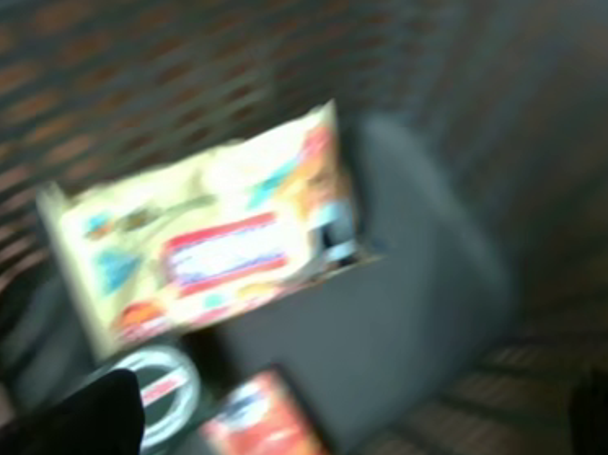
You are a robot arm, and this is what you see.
Measure the sideways offset of the packet located at (259,434) from the jaws. A rough figure will do. Left: 6 centimetres
camera to the packet located at (259,434) distance pls
A rough figure will do. 35 centimetres
